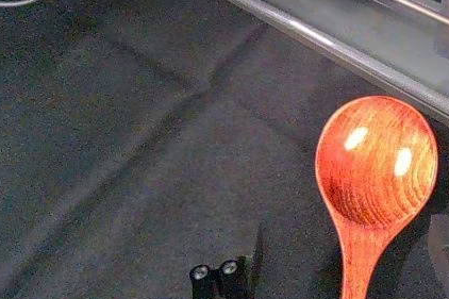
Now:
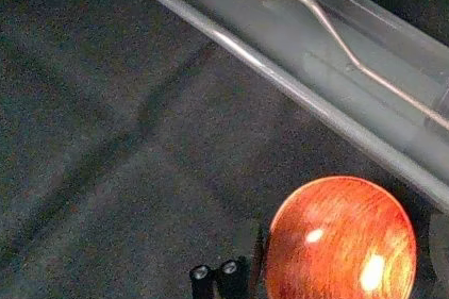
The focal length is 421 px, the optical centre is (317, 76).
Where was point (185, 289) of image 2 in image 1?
[254, 202]
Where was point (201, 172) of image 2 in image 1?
[262, 116]
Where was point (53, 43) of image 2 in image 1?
[143, 33]
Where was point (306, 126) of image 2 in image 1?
[344, 78]
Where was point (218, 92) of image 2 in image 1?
[272, 58]
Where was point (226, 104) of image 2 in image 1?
[279, 67]
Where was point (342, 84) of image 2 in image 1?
[370, 42]
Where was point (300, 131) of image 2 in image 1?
[339, 82]
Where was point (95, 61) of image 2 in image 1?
[175, 43]
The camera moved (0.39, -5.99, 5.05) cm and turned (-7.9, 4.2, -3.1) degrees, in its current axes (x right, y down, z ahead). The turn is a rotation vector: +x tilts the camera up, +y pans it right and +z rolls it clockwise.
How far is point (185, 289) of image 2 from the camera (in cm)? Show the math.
Match in image 1: (254, 202)
Lens distortion: small
Corrected for the turn = (254, 202) rotated by (7.9, -4.2, 3.1) degrees = (219, 138)
Parallax in y = 138 - 289 = -151 px
Pixels from centre = 138 - 76 = 62 px
Depth = (focal length * move down - pixels from centre * move ahead) / parallax = (421 * (-5.99) - 62 * 5.05) / (-151) = (-2521.79 - 313.1) / (-151) = -2834.89 / (-151) = 18.8 cm
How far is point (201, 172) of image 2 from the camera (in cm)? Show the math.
Match in image 1: (262, 116)
Lens distortion: small
Corrected for the turn = (262, 116) rotated by (7.9, -4.2, 3.1) degrees = (230, 54)
Parallax in y = 54 - 172 = -118 px
Pixels from centre = 54 - 76 = -22 px
Depth = (focal length * move down - pixels from centre * move ahead) / parallax = (421 * (-5.99) - (-22) * 5.05) / (-118) = (-2521.79 - (-111.1)) / (-118) = -2410.69 / (-118) = 20.4 cm
